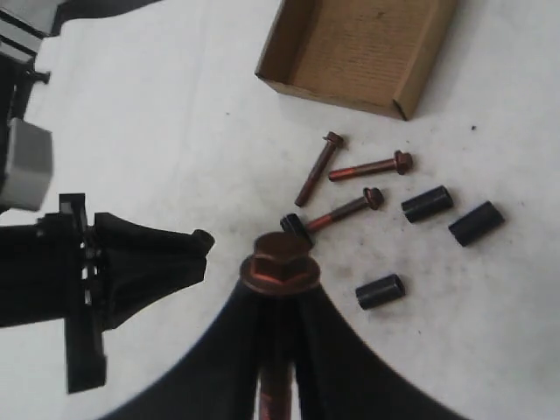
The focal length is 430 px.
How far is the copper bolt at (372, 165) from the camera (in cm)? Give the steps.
Physical size ~ 6.2 cm
Endpoints: (340, 169), (412, 161)
Apparent size = sqrt((412 - 340)**2 + (169 - 161)**2) = 72 px
Distance = focal length * physical size / apparent size = 430 * 6.2 / 72 = 37.0 cm
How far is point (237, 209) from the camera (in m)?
0.44
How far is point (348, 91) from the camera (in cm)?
39.7
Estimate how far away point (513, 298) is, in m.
0.29
